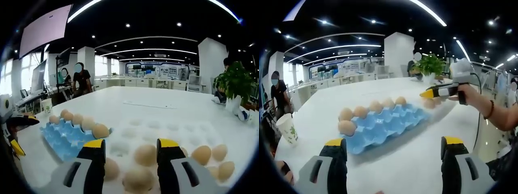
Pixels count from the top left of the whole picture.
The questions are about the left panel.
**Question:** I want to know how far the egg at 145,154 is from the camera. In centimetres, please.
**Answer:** Approx. 11.6 cm.

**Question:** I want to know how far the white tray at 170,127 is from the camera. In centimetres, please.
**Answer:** Approx. 20.1 cm.

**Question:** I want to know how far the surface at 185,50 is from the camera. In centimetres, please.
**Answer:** Approx. 371.6 cm.

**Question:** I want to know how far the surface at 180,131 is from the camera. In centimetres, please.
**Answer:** Approx. 17.9 cm.

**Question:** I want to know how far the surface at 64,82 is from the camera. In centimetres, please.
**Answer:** Approx. 134.5 cm.

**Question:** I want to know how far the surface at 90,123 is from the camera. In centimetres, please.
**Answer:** Approx. 19.7 cm.

